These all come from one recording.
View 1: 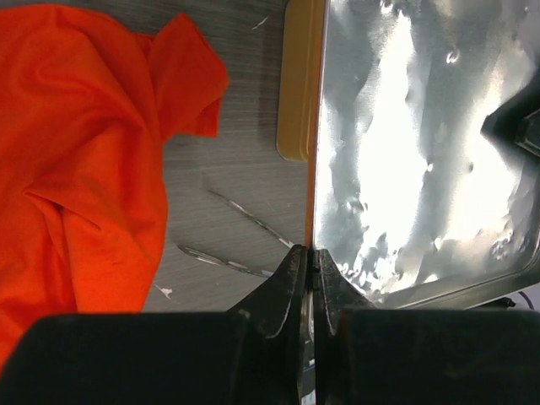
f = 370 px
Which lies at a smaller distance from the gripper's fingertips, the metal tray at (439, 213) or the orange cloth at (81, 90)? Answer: The metal tray.
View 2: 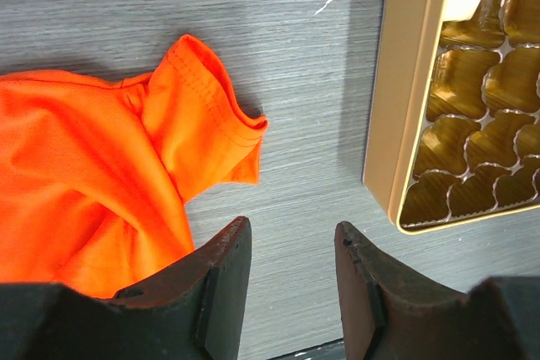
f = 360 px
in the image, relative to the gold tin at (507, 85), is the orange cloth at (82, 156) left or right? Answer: Left.
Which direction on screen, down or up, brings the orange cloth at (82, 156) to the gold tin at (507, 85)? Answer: Up.
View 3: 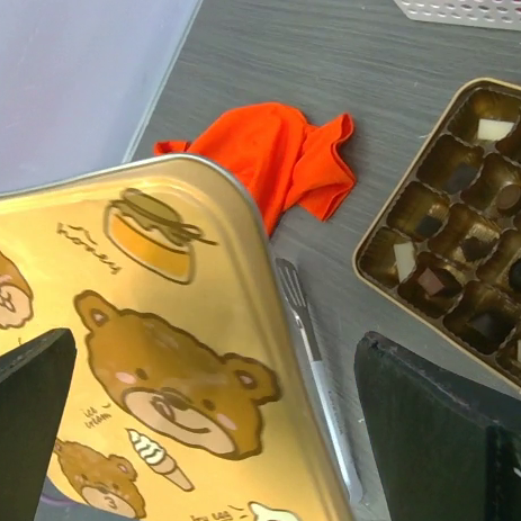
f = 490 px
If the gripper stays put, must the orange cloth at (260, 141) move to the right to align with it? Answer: No.
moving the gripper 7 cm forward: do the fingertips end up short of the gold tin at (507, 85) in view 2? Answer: Yes.
